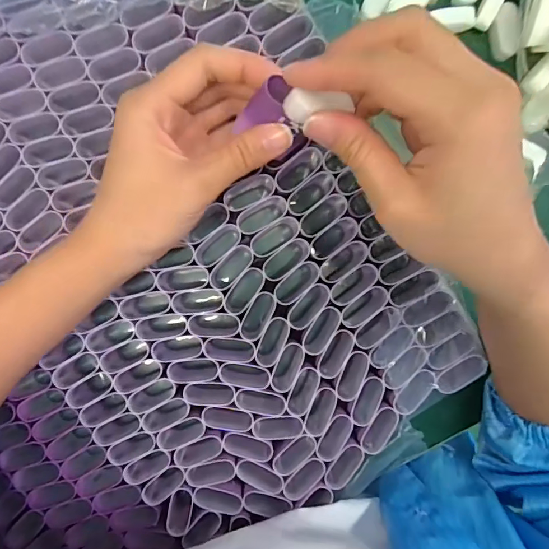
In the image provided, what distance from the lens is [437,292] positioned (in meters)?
0.285

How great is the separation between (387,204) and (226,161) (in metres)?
0.079

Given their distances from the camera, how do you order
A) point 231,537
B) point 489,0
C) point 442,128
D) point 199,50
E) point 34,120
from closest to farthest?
point 442,128, point 199,50, point 231,537, point 34,120, point 489,0

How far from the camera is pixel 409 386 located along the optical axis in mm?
288

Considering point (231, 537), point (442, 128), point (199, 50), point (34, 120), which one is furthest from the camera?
point (34, 120)

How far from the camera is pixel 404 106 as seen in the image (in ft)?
0.576

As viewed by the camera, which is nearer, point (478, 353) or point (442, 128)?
point (442, 128)

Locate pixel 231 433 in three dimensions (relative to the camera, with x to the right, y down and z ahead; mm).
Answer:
(-30, 110, 285)

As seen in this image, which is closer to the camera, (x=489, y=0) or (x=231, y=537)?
(x=231, y=537)

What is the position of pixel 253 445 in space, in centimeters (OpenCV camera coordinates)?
(-1.5, 12.0, 29.1)

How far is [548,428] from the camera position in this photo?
26.1cm

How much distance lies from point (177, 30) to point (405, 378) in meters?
0.268

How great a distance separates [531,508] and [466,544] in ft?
0.210

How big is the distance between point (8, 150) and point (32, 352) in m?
0.135

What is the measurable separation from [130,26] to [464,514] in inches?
14.27

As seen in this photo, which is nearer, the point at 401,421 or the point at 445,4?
the point at 401,421

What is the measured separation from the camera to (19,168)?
0.272 meters

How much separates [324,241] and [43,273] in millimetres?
195

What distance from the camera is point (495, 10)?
31.7cm

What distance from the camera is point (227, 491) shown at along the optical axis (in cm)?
28.6

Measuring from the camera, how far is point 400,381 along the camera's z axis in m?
0.286

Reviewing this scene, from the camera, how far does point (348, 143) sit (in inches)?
7.84

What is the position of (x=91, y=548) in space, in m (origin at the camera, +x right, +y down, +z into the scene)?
(-0.135, 0.202, 0.292)
